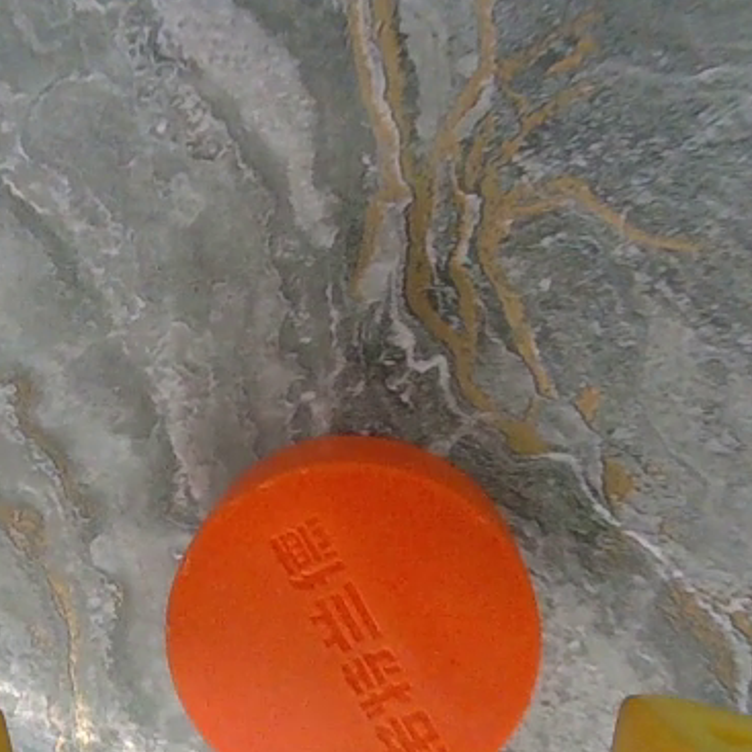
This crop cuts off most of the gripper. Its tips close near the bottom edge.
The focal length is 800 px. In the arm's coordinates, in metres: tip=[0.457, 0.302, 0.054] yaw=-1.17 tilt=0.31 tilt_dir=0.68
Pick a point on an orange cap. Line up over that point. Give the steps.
Orange cap: at (353, 611)
Going straight down, the gripper lands at: (322, 682)
Offset right in the image ≈ 0.004 m
Offset up in the image ≈ 0.010 m
Image right, in the arm's axes = (cos(yaw), sin(yaw)) = (cos(-1.17), sin(-1.17)) = (0.390, -0.921)
Image up, in the arm's axes = (-sin(yaw), cos(yaw)) = (0.921, 0.390)
Move = offset right * image right + offset up * image up = 0.004 * (0.390, -0.921) + 0.010 * (0.921, 0.390) = (0.011, 0.000) m
New position = tip + move = (0.457, 0.302) + (0.011, 0.000) = (0.468, 0.302) m
Distance to move = sqrt(0.011^2 + 0.000^2) = 0.011 m
Lined up before the move (within 0.02 m)? 0.011 < 0.02, so yes
